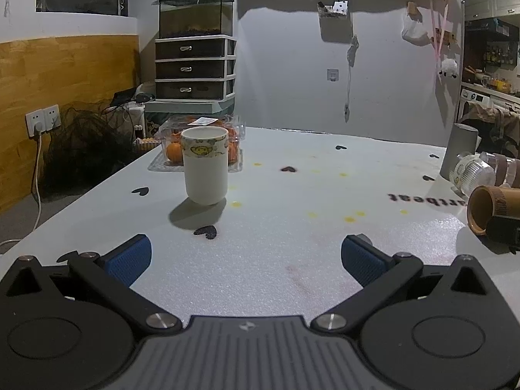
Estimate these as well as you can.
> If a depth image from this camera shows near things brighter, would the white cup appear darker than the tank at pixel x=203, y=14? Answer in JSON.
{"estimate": "no"}
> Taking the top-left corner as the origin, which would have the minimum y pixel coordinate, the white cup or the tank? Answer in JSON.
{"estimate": "the tank"}
